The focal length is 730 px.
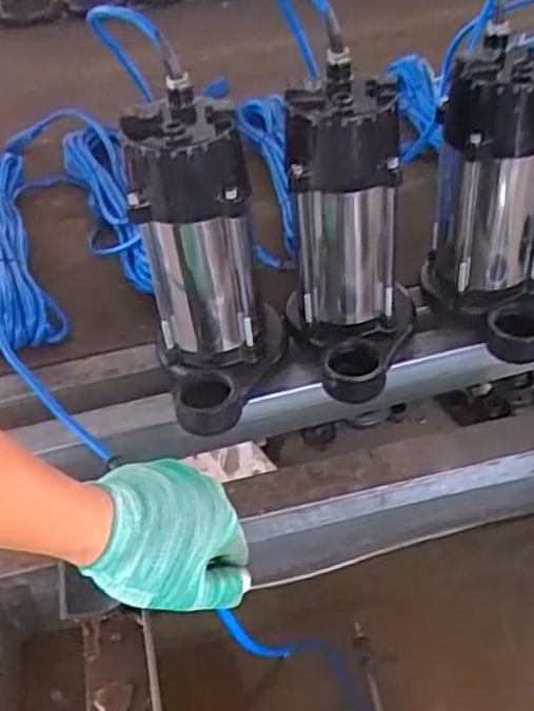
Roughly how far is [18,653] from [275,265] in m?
0.431

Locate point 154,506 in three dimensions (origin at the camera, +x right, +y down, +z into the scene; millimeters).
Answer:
(-73, 99, 474)

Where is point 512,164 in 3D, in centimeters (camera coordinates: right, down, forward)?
(20.0, -15.5, 59.0)

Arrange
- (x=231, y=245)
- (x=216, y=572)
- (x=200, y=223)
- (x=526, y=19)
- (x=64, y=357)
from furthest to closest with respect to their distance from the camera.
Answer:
1. (x=526, y=19)
2. (x=64, y=357)
3. (x=231, y=245)
4. (x=200, y=223)
5. (x=216, y=572)

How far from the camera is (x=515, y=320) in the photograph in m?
0.643

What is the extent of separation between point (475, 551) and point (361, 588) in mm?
111

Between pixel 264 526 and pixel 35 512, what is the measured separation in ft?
0.712

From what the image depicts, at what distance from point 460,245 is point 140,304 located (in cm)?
33.0

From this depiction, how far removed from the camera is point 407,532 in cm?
61.9

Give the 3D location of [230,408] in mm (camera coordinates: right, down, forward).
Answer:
(-30, 44, 599)

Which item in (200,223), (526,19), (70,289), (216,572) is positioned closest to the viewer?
(216,572)

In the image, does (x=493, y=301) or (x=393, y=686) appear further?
(x=493, y=301)

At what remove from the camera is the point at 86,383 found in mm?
688

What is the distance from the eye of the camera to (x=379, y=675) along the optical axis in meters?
0.587

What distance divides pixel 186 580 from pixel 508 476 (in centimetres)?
29.4

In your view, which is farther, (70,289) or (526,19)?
(526,19)

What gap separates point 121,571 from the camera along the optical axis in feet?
1.495

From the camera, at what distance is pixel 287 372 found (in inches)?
25.71

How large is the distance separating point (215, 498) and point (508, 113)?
36.3 centimetres

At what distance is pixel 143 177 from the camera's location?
21.42 inches

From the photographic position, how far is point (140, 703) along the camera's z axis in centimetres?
46.1

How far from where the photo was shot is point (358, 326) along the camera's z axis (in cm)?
65.3

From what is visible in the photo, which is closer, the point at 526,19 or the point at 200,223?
the point at 200,223
